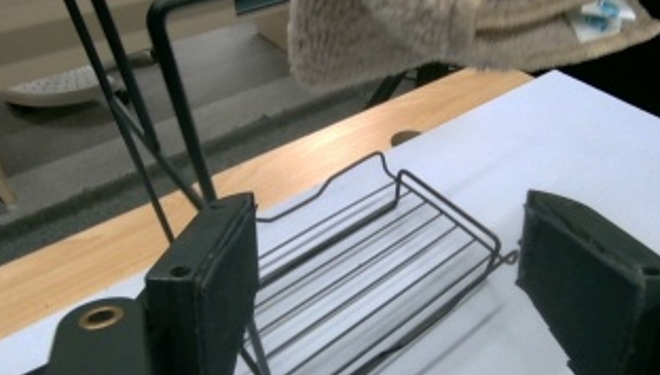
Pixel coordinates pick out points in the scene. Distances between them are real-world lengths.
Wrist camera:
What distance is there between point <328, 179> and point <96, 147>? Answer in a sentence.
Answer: The distance from point <328, 179> to point <96, 147> is 131.0 cm.
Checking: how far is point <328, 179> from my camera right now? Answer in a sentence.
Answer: The distance from the camera to point <328, 179> is 45.6 cm.
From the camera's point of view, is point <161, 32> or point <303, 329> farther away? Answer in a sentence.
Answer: From the camera's viewpoint, the farther of point <303, 329> and point <161, 32> is point <303, 329>.
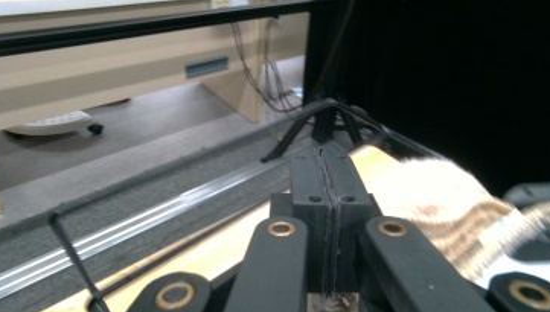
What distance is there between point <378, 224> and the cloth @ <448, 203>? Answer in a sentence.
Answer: The distance from point <378, 224> to the cloth @ <448, 203> is 9.0 cm.
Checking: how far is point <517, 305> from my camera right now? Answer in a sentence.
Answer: The distance from the camera to point <517, 305> is 5.1 cm.
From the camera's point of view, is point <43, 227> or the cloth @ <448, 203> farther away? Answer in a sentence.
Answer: From the camera's viewpoint, the farther of the cloth @ <448, 203> and point <43, 227> is point <43, 227>.
